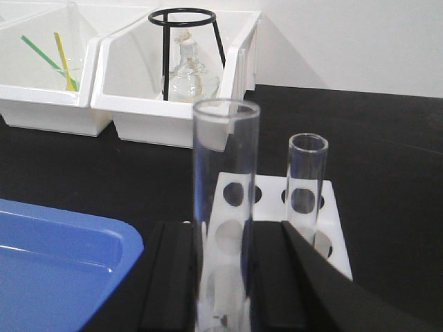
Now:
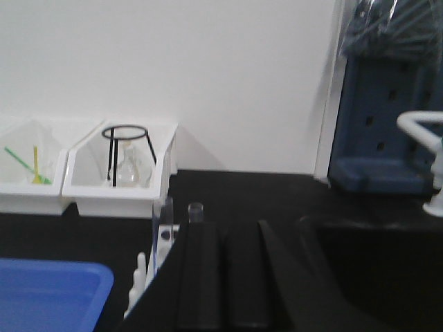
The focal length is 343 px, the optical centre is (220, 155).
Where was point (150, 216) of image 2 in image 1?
[211, 146]
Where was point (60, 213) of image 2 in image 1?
[95, 133]
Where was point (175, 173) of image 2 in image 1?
[252, 88]
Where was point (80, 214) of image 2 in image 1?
[120, 136]
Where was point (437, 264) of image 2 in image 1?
out of view
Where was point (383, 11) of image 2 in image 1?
out of view
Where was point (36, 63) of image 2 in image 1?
out of view
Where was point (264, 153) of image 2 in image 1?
[391, 62]
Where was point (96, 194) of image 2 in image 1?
[136, 109]
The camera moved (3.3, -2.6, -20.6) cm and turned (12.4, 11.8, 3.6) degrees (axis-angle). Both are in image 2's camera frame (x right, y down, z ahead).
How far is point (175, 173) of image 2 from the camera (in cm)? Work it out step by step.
In image 1: (252, 88)
Lens distortion: small
Corrected for the turn = (252, 88) rotated by (-12.4, -11.8, -3.6) degrees = (179, 164)
Parallax in y = 164 - 173 = -9 px, too small to triangulate
Estimated depth: about 75.6 cm
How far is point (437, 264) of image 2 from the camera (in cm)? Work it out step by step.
In image 1: out of view, so can't triangulate
Estimated depth: about 60.8 cm
